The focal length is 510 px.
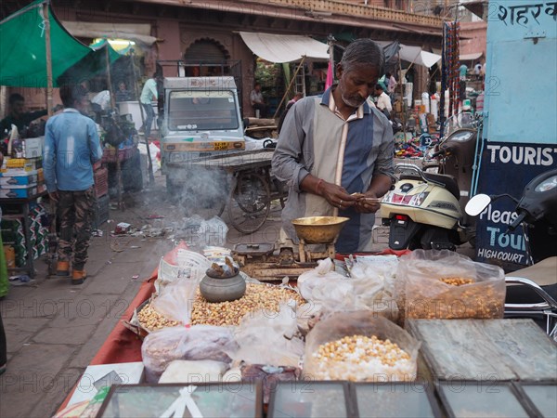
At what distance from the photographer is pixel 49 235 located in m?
6.18

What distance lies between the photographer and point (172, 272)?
93.9 inches

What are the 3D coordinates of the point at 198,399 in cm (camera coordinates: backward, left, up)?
(-133, 21, -50)

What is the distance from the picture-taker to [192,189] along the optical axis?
8.41m

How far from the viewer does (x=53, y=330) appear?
4.43 meters

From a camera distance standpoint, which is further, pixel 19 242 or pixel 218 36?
pixel 218 36

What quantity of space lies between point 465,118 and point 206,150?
4.11 meters

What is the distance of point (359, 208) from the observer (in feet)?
8.44

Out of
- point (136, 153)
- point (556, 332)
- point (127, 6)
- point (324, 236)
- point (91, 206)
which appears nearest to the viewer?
point (556, 332)

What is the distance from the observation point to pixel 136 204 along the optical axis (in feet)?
31.3

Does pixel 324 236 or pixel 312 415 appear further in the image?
pixel 324 236

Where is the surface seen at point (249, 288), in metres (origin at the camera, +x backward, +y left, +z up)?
(-2.23, 0.13, -0.35)

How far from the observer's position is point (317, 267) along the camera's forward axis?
7.80ft

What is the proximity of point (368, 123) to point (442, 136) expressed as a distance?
20.7 ft

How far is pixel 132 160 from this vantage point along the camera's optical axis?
9.78 m

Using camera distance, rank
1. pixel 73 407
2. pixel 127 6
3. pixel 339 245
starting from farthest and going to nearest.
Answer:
pixel 127 6 → pixel 339 245 → pixel 73 407

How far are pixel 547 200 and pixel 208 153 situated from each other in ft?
20.9

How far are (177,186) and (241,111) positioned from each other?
731 cm

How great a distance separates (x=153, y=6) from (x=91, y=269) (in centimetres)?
1069

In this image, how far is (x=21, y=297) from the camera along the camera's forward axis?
518cm

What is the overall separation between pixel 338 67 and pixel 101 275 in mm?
4242

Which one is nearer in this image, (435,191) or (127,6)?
(435,191)

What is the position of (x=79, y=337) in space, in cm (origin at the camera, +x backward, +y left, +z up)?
(-427, 167, -108)
